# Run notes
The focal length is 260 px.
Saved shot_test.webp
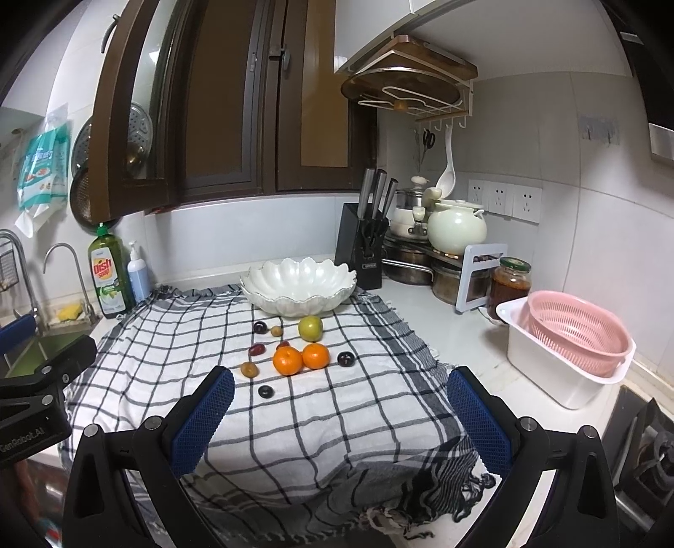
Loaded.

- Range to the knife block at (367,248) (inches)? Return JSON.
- {"result_in": 26.5}
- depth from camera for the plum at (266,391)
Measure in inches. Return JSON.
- {"result_in": 13.5}
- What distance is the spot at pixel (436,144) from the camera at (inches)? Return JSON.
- {"result_in": 25.2}
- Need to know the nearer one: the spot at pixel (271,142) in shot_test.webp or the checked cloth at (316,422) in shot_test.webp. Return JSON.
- {"result": "checked cloth at (316,422) in shot_test.webp"}
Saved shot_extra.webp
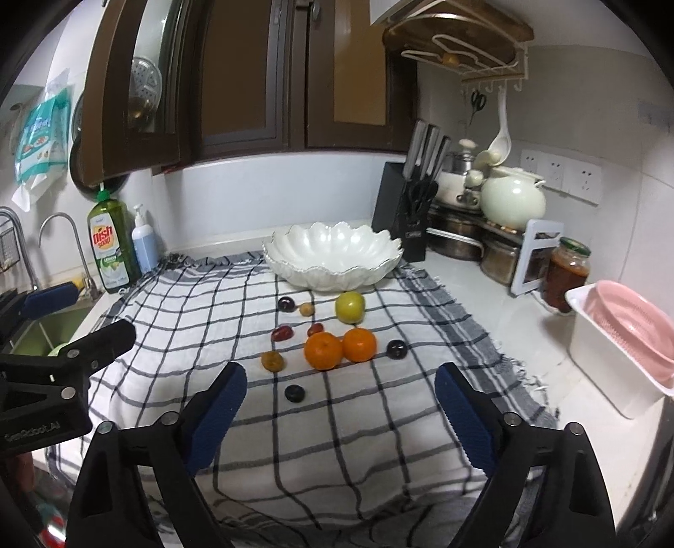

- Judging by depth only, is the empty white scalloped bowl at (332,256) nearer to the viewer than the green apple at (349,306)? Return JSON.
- {"result": false}
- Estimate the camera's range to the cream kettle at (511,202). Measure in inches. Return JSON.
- {"result_in": 16.5}
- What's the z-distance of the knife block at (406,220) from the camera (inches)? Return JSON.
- {"result_in": 22.2}
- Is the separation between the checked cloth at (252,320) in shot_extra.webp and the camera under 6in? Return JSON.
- {"result": false}
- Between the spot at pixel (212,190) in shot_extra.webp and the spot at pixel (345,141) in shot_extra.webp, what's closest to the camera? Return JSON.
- {"result": "spot at pixel (212,190) in shot_extra.webp"}
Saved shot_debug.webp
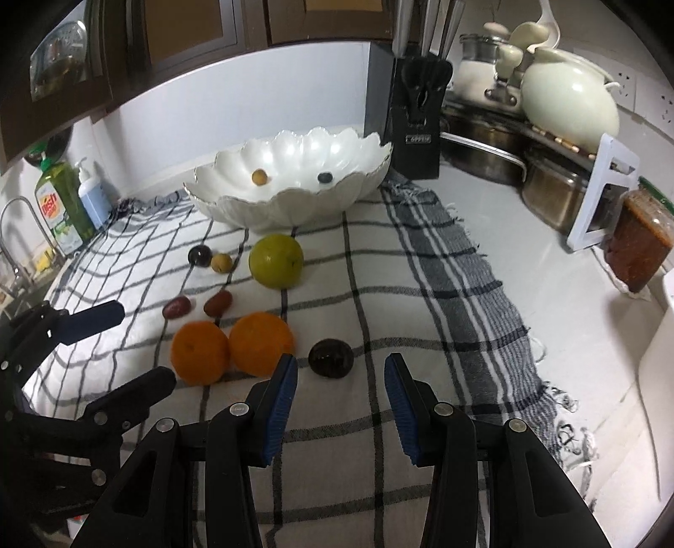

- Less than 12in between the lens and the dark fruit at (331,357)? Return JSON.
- {"result": true}
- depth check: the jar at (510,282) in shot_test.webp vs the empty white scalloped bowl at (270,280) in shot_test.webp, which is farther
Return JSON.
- {"result": "empty white scalloped bowl"}
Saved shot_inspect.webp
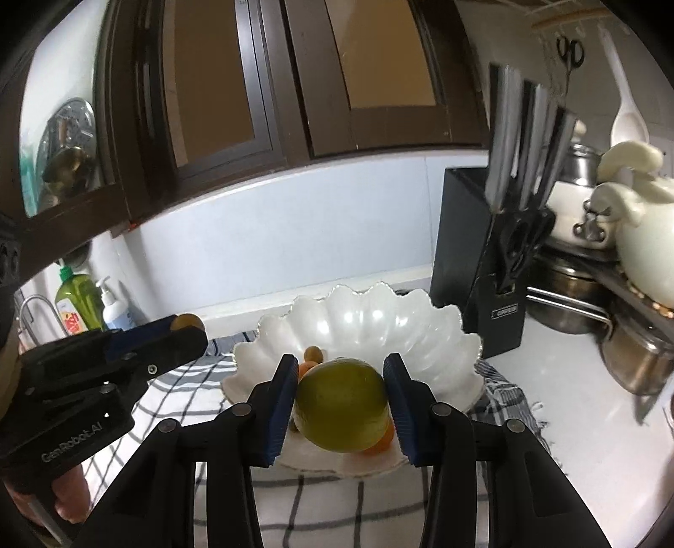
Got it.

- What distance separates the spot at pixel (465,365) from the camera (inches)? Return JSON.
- {"result_in": 9.4}
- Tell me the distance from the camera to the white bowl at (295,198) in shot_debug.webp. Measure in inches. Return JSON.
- {"result_in": 8.8}
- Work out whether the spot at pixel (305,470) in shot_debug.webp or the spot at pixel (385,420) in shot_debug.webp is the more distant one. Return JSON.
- {"result": "spot at pixel (385,420) in shot_debug.webp"}
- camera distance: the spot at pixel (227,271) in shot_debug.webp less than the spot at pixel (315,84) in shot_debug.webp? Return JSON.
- {"result": true}
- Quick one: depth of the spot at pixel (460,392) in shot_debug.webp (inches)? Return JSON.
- {"result_in": 6.0}
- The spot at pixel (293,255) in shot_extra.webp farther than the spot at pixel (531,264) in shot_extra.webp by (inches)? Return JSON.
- {"result_in": 5.9}
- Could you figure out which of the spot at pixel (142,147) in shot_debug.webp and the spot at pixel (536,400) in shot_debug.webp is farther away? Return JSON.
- {"result": "spot at pixel (142,147) in shot_debug.webp"}
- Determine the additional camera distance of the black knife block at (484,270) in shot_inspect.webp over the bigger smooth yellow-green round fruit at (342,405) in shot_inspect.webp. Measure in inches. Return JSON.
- {"result_in": 5.9}
